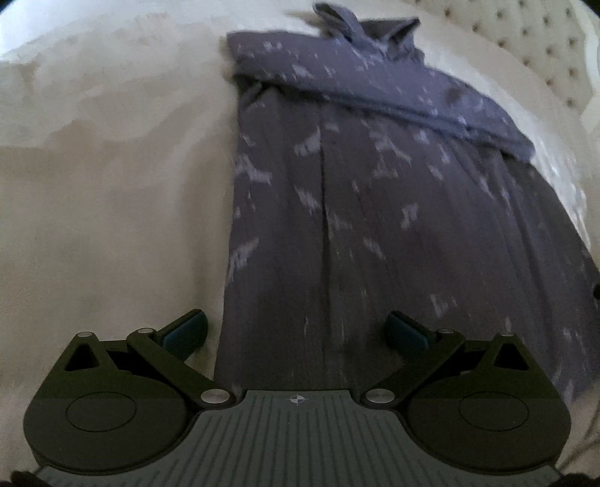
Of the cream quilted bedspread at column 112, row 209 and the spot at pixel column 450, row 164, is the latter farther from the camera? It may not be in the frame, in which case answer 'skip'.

yes

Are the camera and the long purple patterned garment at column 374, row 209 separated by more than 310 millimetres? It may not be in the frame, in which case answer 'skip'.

no

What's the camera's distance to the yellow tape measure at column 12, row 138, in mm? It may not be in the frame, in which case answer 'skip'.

skip

